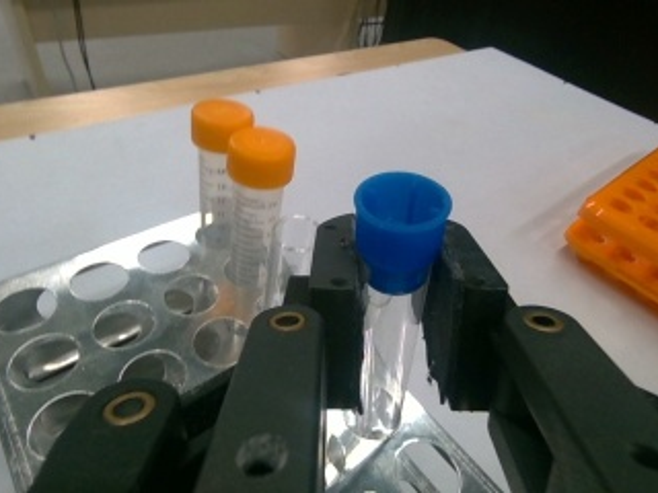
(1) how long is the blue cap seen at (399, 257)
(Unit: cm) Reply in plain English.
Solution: The longest visible dimension of the blue cap seen at (399, 257) is 2.6 centimeters.
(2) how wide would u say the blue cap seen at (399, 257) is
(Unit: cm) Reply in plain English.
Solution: To grasp the blue cap seen at (399, 257), the gripper must open about 1.7 centimeters.
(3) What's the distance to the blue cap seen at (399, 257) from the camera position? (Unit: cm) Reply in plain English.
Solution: The camera is separated from the blue cap seen at (399, 257) by 8.9 centimeters.
